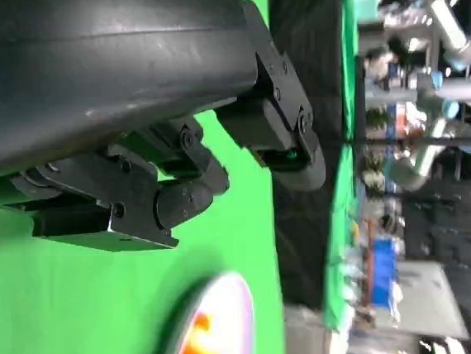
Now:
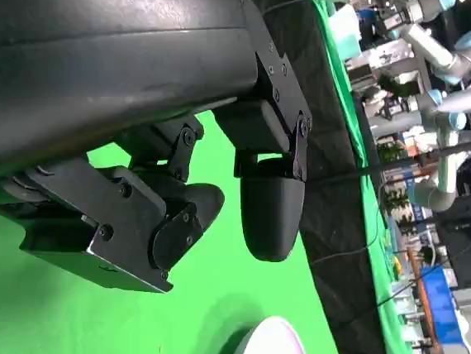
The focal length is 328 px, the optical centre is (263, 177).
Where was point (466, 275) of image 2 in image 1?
[414, 249]
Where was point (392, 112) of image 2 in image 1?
[391, 85]
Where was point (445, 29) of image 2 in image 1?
[470, 8]
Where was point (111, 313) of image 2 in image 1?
[87, 259]
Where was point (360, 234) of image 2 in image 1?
[328, 199]
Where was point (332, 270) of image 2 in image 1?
[295, 225]
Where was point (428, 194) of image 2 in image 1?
[402, 173]
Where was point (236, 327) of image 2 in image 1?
[196, 275]
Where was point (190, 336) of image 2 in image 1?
[154, 281]
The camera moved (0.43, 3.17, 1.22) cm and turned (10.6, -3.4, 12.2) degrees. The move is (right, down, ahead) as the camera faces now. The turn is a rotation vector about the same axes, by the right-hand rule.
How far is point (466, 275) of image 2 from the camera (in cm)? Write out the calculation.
Same point in image 1: (414, 249)
Lens distortion: small
With the camera's turn undone = (414, 249) rotated by (-10.6, 3.4, -12.2) degrees = (467, 279)
Parallax in y = 279 − 275 = 4 px, too small to triangulate
Depth by eye ≈ 215.2 cm
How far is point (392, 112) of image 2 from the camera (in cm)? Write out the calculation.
Same point in image 1: (391, 85)
Lens distortion: small
With the camera's turn undone = (391, 85) rotated by (-10.6, 3.4, -12.2) degrees = (392, 120)
Parallax in y = 120 − 112 = 8 px, too small to triangulate
Depth by eye ≈ 156.4 cm
